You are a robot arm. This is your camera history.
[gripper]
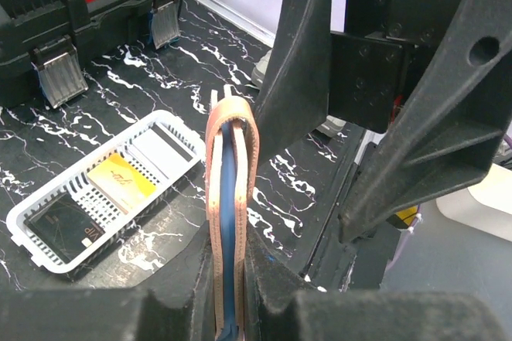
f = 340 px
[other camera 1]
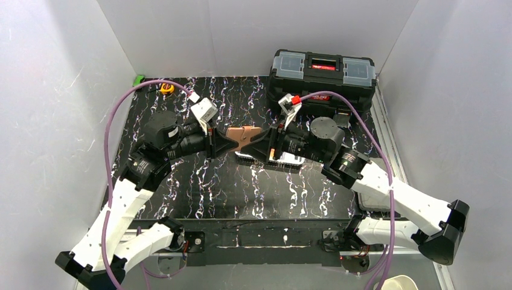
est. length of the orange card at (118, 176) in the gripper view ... 8 centimetres
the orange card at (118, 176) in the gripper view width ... 6 centimetres
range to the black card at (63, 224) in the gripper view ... 43 centimetres
